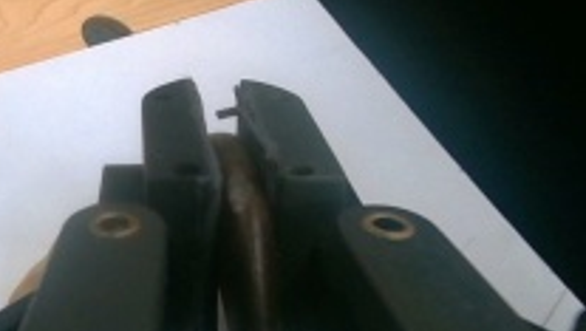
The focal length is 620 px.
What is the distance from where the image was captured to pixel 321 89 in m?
0.581

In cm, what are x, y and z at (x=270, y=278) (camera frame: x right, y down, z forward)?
(-0.3, 1.6, 8.7)

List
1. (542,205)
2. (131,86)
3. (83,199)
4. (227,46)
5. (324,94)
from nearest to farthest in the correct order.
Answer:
(83,199)
(131,86)
(227,46)
(324,94)
(542,205)

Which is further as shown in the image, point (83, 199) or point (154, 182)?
point (83, 199)

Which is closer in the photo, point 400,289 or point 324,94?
point 400,289

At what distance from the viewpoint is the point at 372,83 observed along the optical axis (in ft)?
2.077

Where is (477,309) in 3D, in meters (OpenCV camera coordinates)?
(0.019, 0.015, 0.068)

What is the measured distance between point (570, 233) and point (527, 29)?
38.3 centimetres

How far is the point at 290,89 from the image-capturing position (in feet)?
1.823

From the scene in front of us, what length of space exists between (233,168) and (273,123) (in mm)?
11

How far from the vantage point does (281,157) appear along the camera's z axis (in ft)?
0.309

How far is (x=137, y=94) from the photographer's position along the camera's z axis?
0.447 metres

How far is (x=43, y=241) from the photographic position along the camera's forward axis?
0.340 m

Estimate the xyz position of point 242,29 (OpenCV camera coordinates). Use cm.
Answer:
(-4.8, -12.2, 56.1)

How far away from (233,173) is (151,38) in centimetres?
41.7

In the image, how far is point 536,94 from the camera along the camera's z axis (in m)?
1.184

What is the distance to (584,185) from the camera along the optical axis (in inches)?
47.17

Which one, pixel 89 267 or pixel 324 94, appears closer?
pixel 89 267

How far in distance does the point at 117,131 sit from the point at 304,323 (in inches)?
13.88

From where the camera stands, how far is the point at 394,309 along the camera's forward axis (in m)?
0.067

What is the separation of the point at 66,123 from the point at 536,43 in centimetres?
96.0

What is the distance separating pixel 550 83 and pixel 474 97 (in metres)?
0.126

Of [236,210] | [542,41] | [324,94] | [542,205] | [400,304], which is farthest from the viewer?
[542,205]
